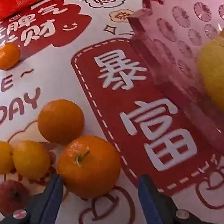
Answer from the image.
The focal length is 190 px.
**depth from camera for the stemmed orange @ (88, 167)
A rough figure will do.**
roughly 5 inches

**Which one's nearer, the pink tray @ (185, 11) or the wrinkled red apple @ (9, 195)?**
the wrinkled red apple

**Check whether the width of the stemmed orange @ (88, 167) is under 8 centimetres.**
yes

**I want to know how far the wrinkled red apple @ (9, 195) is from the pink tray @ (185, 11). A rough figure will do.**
roughly 11 inches

